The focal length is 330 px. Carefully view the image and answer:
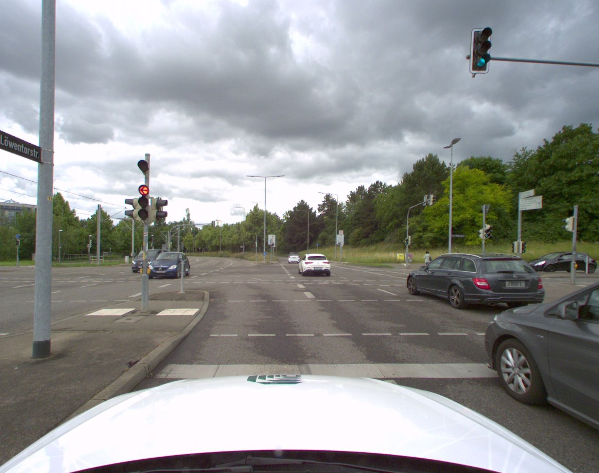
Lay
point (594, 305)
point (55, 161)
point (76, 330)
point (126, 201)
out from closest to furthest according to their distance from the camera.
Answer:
point (594, 305) → point (55, 161) → point (76, 330) → point (126, 201)

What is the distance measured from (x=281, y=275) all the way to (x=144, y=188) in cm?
1464

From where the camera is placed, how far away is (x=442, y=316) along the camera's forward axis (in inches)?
304

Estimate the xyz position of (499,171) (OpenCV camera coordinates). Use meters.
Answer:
(34.13, -10.91, 61.01)

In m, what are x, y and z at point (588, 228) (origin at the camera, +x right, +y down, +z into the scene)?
(36.38, -0.94, 45.63)

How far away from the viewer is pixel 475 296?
821cm

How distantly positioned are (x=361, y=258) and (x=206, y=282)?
3084 centimetres

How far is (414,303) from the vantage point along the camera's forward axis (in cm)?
971

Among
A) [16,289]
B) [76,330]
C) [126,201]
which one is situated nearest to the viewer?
[76,330]

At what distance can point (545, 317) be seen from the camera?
3215 mm

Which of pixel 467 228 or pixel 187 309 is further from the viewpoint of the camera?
pixel 467 228

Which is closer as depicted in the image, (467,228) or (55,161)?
(55,161)

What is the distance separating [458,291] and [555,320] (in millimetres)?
6153

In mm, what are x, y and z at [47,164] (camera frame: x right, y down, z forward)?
(-3345, -940, 4110)

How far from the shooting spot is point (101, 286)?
14.2 metres

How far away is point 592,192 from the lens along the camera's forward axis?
1776 inches

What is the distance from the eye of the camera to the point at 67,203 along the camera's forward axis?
60498mm

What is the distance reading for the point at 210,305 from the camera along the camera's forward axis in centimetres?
911

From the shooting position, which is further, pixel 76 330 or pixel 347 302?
pixel 347 302

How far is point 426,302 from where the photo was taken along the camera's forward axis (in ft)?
32.4

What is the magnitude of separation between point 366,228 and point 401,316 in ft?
221

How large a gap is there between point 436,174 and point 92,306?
53.6 metres

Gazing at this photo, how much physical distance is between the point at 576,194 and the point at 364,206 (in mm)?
33798
